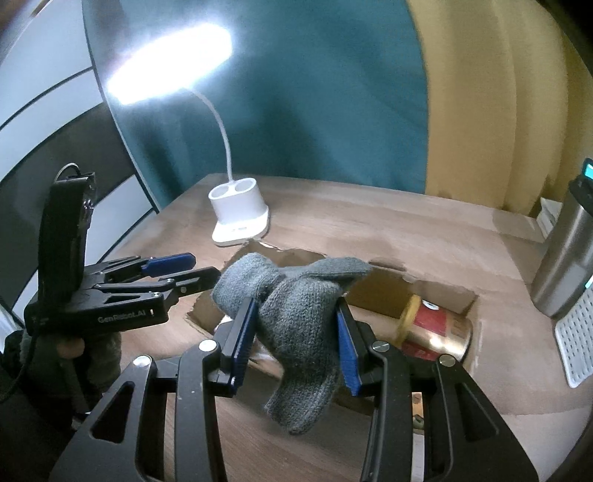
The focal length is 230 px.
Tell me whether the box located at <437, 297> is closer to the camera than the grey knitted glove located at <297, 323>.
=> No.
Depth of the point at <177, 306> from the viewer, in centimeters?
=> About 30.2 centimeters.
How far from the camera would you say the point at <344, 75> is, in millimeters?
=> About 283 millimeters.
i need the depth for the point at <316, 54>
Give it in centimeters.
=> About 27.2 centimeters.
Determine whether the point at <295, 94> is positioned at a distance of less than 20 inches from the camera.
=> Yes.
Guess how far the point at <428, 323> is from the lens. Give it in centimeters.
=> About 14.7 centimeters.
